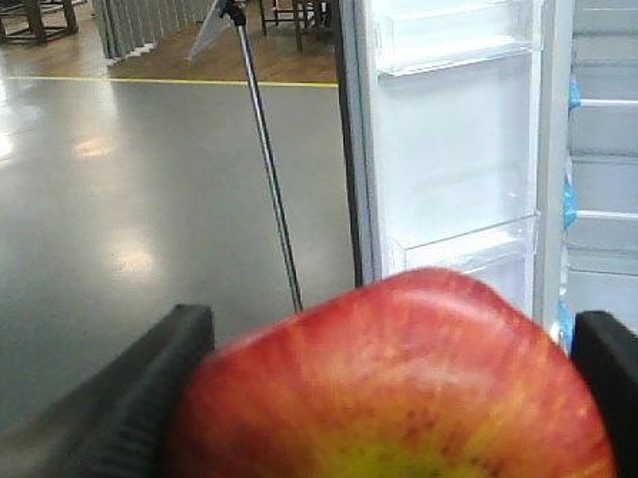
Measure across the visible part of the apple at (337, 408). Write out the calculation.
Physical span ~ 5.5 cm
Opposite edges: (178, 408), (595, 408)
Span in the image = 595 - 178 = 417 px
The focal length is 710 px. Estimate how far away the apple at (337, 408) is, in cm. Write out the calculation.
Distance from the camera = focal length * physical span / span in the image = 710 * 5.5 / 417 = 9.4 cm
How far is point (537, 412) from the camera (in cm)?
8.9
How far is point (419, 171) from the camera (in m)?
1.20
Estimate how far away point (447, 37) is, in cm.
111.7
